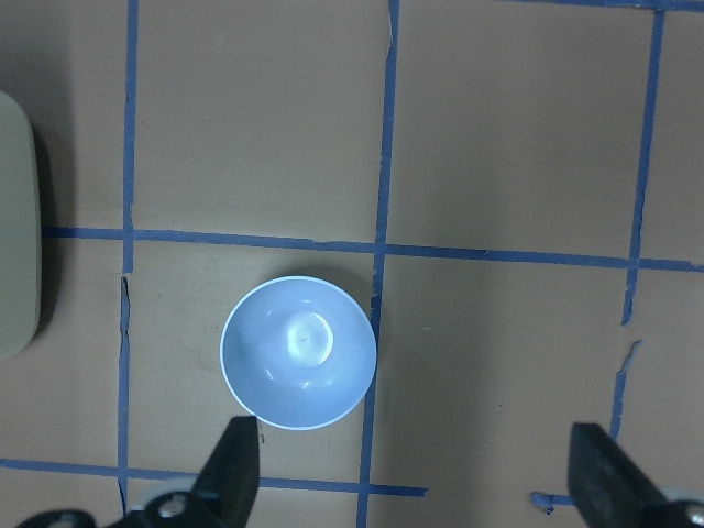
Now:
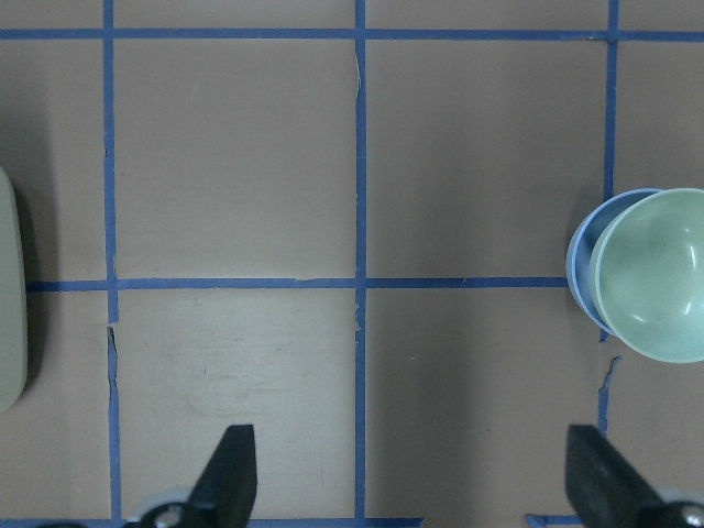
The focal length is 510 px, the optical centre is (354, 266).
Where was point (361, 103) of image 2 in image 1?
[392, 62]
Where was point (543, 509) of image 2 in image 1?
[550, 489]
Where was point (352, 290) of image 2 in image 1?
[370, 256]
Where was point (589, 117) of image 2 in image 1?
[629, 89]
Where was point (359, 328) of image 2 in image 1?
[375, 294]
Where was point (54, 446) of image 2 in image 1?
[64, 392]
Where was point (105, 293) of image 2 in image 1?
[120, 242]
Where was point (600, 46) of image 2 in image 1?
[646, 15]
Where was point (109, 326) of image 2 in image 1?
[123, 275]
